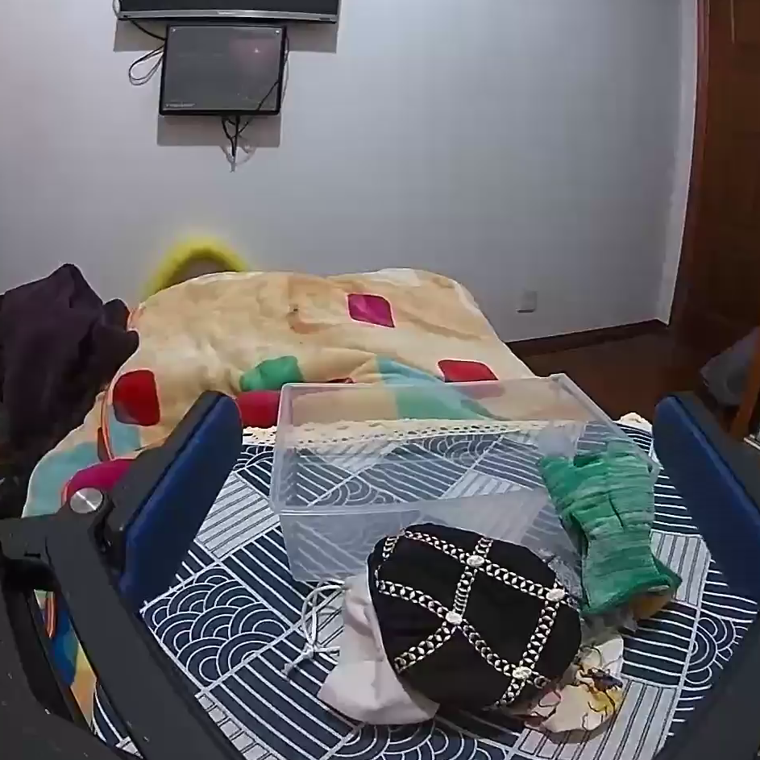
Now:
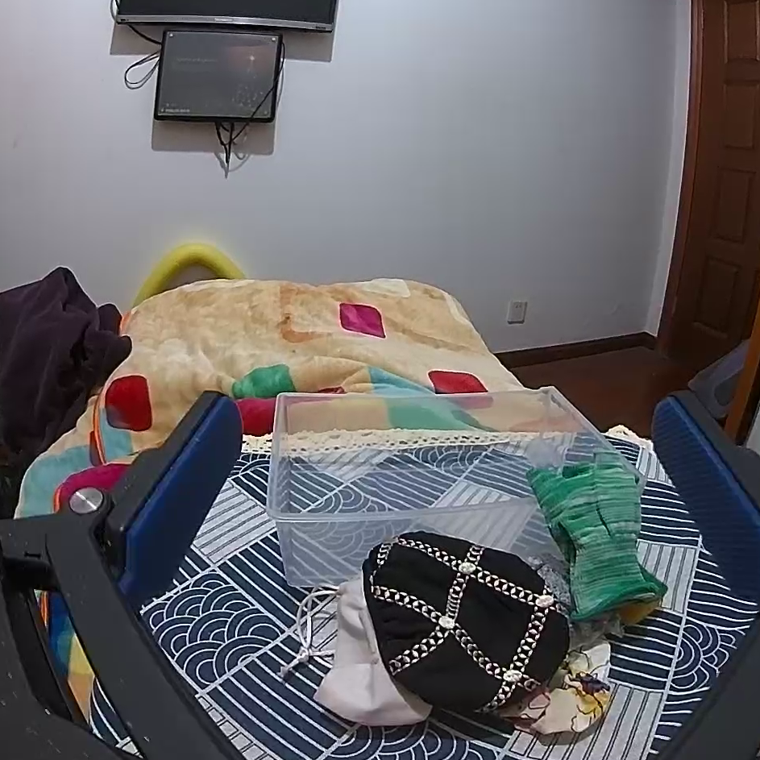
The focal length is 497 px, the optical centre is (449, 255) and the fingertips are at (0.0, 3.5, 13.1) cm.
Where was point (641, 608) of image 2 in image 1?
[654, 600]
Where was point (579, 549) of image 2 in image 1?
[591, 540]
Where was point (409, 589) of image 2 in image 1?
[416, 584]
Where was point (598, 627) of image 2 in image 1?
[611, 621]
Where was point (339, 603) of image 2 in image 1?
[345, 598]
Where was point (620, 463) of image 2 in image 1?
[633, 452]
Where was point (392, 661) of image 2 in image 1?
[398, 658]
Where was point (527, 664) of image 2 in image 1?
[537, 660]
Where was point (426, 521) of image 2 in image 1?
[435, 512]
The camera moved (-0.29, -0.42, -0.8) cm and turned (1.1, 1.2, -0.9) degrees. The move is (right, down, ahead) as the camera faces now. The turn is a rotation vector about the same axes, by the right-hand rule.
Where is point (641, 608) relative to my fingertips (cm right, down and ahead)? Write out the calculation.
Same point in image 1: (654, 600)
Lens distortion: too large to triangulate
Depth by eye ≈ 24.2 cm
Right of the camera ≈ 12.3 cm
Down from the camera ≈ 22.6 cm
Offset = (right, down, depth) - fingertips = (12.3, 22.6, 24.2) - (0.0, 3.5, 13.1) = (12.3, 19.1, 11.1) cm
Between the fingers? no
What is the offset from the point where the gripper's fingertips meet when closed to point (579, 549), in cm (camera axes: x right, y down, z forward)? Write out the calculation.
Same point in image 1: (591, 540)
Lens distortion: too large to triangulate
Depth by eye ≈ 24.7 cm
Right of the camera ≈ 7.6 cm
Down from the camera ≈ 17.2 cm
Offset = (right, down, depth) - fingertips = (7.6, 17.2, 24.7) - (0.0, 3.5, 13.1) = (7.6, 13.7, 11.6) cm
Between the fingers? no
